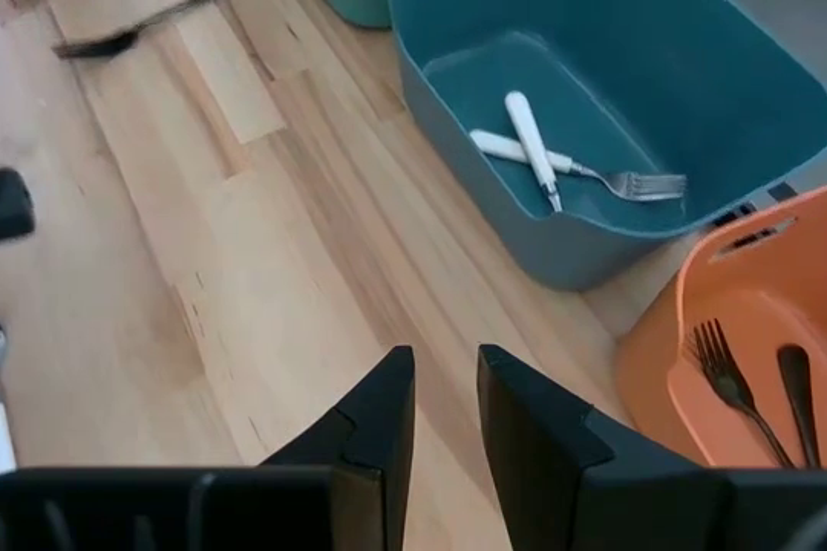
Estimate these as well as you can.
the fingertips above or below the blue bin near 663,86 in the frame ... below
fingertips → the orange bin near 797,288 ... 35 centimeters
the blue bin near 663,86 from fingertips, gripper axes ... right: 19 centimeters, up: 6 centimeters, forward: 31 centimeters
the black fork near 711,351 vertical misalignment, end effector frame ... down: 11 centimeters
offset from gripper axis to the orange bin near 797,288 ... right: 26 centimeters, down: 7 centimeters
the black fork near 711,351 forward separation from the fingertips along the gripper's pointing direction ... 21 centimeters
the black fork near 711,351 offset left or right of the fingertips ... right: 20 centimeters
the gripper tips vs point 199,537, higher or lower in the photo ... higher
